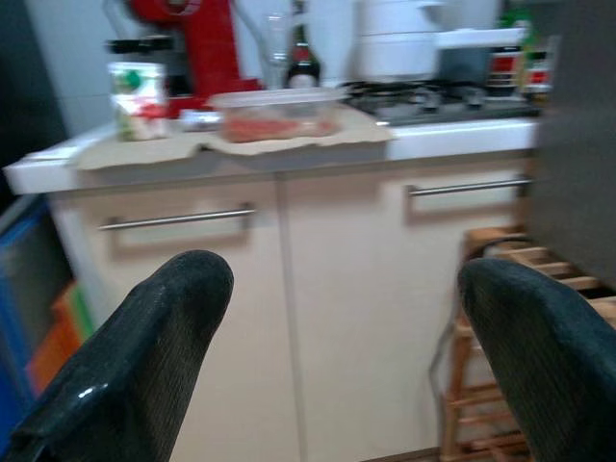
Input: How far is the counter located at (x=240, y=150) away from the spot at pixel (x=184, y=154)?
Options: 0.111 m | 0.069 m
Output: 0.069 m
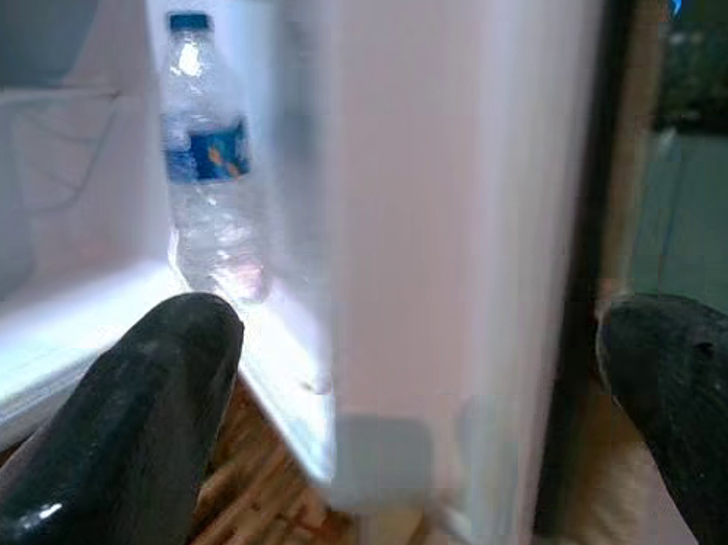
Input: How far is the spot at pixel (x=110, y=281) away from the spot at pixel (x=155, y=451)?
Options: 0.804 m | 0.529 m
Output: 0.529 m
